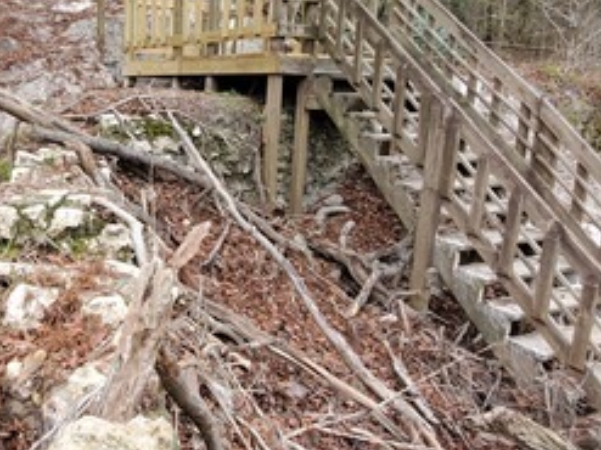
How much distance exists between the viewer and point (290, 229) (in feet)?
19.3

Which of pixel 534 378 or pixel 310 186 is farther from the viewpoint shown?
pixel 310 186

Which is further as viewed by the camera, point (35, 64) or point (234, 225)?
point (35, 64)

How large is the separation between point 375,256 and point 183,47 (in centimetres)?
323

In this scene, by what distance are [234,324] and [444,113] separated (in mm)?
2377

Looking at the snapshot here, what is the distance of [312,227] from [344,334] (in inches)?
65.0

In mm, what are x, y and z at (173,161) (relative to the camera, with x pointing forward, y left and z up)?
(5282, 1189, 586)

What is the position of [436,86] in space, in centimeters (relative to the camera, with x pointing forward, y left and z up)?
(533, -109, 120)

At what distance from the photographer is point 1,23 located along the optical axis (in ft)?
27.9

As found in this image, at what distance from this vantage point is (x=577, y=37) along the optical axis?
14.9 m

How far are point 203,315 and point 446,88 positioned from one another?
302 centimetres

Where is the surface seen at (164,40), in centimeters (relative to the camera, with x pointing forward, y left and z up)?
(683, 167, 227)

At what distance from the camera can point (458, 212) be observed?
503cm

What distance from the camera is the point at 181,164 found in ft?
17.6

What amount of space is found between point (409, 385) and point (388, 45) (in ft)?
9.10

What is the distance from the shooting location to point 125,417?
1881 mm

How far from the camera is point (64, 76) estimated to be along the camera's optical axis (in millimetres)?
7739

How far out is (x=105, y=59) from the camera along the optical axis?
8.62 metres

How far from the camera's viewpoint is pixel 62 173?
4.35 m

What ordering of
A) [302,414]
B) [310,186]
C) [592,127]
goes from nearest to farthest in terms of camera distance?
[302,414]
[310,186]
[592,127]

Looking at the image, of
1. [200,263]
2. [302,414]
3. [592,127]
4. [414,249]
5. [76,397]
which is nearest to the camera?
[76,397]

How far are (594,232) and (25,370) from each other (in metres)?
7.47
